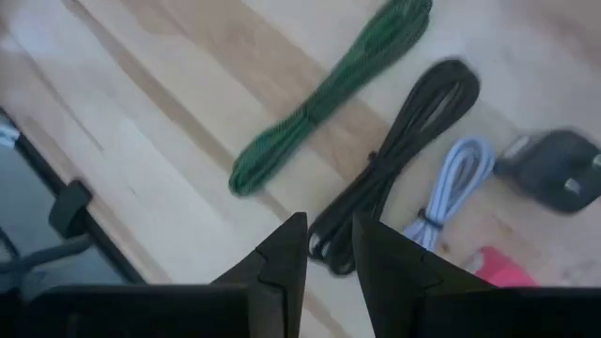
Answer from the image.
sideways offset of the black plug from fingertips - 10.4 centimeters to the right.
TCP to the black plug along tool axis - 3.0 centimeters.
